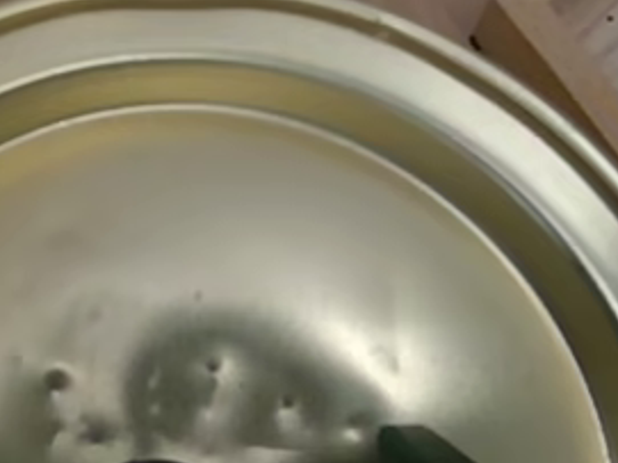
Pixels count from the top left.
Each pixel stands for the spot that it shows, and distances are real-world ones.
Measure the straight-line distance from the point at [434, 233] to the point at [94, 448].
roughly 6.1 centimetres
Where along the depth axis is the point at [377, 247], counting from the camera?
roughly 13.8 centimetres
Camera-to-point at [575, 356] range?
roughly 13.6 centimetres
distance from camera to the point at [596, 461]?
roughly 13.4 centimetres
